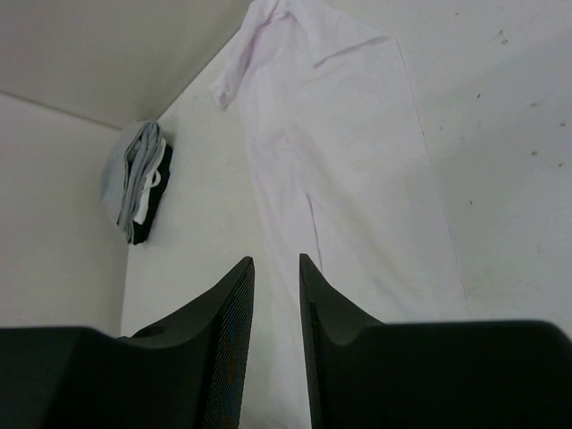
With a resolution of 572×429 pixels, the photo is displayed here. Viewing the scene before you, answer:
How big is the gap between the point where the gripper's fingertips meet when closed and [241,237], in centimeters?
27.7

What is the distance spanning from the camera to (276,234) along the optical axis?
371 mm

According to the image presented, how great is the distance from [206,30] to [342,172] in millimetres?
425

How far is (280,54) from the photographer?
42.6 centimetres

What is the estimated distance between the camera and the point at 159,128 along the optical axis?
0.626 meters

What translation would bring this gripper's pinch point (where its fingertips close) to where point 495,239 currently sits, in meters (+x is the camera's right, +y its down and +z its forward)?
(0.129, -0.006, 0.058)

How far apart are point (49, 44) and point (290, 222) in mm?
580

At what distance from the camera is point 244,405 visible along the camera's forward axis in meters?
0.362

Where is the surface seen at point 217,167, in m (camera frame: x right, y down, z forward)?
(-0.100, -0.072, 0.504)

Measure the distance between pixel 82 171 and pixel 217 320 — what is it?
0.876 meters

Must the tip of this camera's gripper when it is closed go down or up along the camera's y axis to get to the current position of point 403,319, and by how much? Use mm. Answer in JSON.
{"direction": "down", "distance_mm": 52}

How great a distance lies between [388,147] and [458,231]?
8.9cm

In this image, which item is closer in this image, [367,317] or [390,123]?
[367,317]

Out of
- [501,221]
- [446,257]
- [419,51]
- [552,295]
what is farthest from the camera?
[419,51]

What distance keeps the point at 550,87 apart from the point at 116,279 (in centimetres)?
85.0

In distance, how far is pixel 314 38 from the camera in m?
0.379

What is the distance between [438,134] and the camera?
24.7 centimetres

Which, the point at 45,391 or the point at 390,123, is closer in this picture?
the point at 45,391

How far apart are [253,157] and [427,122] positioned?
228 mm

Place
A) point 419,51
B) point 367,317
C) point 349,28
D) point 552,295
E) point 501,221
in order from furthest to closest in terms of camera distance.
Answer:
point 349,28
point 419,51
point 501,221
point 552,295
point 367,317

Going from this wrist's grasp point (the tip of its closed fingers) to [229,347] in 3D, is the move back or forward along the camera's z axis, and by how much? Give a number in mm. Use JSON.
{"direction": "back", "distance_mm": 57}

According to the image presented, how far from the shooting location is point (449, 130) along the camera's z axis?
0.793ft

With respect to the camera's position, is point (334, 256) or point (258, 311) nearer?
point (334, 256)

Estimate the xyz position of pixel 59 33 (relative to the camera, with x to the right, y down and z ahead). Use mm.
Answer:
(-385, -311, 587)

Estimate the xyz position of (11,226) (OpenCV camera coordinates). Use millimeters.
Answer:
(-558, 18, 701)

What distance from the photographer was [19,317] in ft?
2.222

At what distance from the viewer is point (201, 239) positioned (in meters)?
0.503
